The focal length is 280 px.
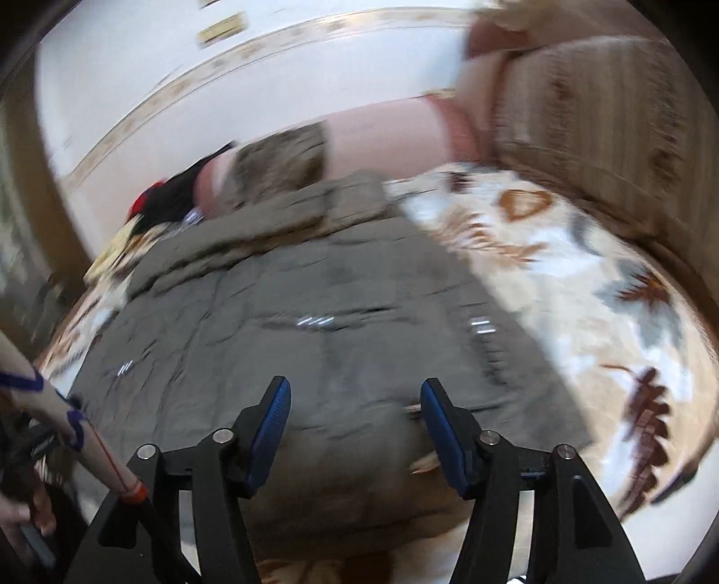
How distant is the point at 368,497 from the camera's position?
10.9 cm

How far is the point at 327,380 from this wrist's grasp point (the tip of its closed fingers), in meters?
0.049

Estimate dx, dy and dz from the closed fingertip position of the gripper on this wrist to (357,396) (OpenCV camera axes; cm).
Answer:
(0.0, 1.4, 2.7)

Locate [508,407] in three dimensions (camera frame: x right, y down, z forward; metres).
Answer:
(0.078, 0.049, 0.119)

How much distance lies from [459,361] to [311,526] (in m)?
0.122

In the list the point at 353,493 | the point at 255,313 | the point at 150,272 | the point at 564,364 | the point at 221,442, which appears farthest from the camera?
the point at 150,272

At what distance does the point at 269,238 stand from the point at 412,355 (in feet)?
0.844

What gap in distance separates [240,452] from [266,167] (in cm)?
63.2

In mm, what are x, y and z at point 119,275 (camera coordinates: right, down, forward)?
(-710, -106, 605)

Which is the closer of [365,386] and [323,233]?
[365,386]

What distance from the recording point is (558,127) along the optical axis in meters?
0.332

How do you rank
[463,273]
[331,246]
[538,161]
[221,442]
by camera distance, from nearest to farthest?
[221,442], [463,273], [331,246], [538,161]

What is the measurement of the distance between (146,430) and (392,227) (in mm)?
327

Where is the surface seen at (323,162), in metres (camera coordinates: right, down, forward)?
(-0.066, -0.308, 0.516)

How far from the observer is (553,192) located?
380mm

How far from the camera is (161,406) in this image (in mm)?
180

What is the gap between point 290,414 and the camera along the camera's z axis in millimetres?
161

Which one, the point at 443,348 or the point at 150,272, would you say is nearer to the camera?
the point at 443,348

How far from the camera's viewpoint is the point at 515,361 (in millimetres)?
140

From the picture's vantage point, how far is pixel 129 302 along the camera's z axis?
37.5 cm

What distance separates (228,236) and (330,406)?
11.27 inches

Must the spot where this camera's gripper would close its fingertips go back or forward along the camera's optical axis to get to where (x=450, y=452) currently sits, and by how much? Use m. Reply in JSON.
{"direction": "back", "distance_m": 0.055}

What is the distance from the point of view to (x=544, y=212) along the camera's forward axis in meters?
0.336

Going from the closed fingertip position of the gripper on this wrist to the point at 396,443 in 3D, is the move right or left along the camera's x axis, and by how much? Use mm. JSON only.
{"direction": "right", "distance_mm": 19}

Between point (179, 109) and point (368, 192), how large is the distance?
3.010ft

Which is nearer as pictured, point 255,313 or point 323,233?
point 255,313

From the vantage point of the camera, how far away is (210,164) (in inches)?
26.06
